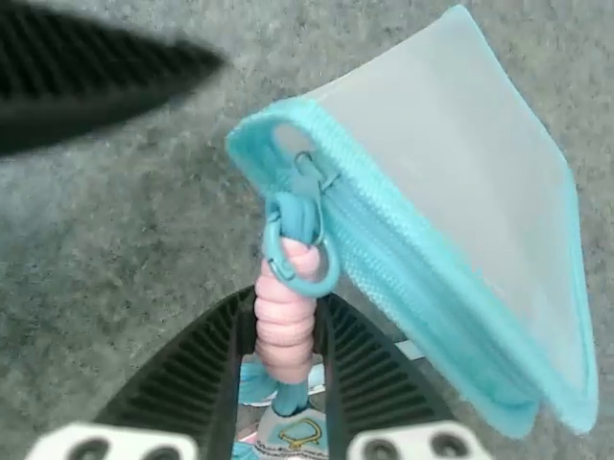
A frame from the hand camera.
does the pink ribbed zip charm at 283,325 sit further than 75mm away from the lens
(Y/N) Y
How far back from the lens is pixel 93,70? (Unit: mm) 101mm from the camera.
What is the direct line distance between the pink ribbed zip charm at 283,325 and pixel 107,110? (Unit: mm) I'd say 71mm.
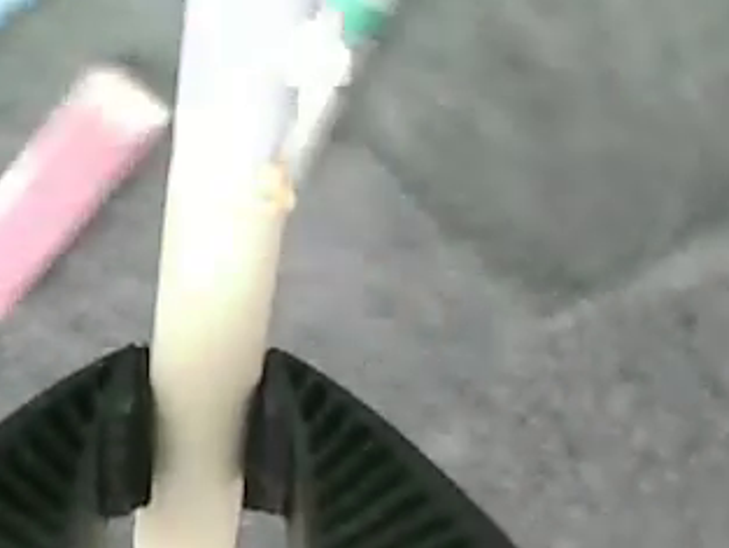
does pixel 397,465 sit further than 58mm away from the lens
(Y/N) Y
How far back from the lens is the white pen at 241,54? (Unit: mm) 111mm from the camera.
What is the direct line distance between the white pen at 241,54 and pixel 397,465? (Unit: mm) I'd say 47mm.
